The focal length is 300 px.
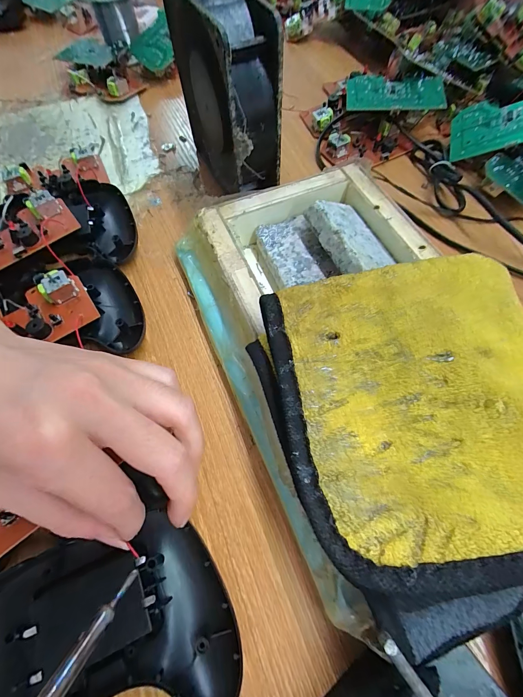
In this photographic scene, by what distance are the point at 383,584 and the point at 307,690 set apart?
0.083 m

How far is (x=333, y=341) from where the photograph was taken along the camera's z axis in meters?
0.150

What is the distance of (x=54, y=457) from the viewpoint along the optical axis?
100mm

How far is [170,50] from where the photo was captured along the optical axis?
0.357 metres

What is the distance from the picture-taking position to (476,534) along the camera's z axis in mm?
114

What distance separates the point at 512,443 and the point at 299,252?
0.166 metres

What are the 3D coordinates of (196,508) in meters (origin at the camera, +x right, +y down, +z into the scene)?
(-0.037, 0.092, 0.171)

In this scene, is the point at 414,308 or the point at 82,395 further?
the point at 414,308

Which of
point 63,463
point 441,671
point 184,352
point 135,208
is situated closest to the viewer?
point 63,463

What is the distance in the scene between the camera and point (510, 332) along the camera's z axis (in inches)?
5.36

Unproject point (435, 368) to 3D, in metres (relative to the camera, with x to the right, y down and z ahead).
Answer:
(0.079, 0.009, 0.135)

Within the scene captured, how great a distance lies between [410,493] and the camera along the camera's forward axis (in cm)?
12.5

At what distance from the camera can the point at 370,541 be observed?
11.4cm

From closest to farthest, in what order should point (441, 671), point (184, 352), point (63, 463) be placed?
point (63, 463) → point (441, 671) → point (184, 352)

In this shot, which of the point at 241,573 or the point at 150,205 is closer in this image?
the point at 241,573

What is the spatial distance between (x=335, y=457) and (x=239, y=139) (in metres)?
0.217

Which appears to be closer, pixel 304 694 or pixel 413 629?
pixel 413 629

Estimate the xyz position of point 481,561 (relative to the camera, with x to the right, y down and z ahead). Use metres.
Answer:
(0.081, 0.079, 0.110)

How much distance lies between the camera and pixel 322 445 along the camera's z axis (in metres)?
0.130

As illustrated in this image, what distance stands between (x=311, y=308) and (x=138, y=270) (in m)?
0.165

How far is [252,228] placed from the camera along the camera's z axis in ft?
0.752

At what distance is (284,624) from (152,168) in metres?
0.374

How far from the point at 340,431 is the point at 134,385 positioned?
0.094 m
